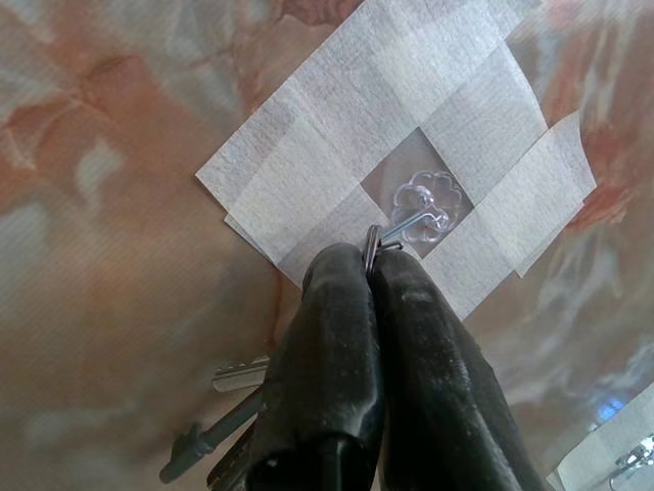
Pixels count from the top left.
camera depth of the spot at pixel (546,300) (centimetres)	17
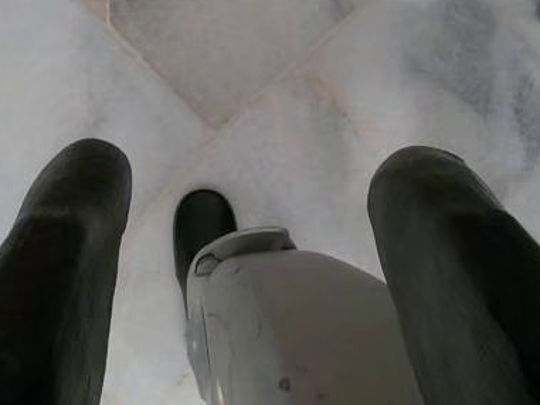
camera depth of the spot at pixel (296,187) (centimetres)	66
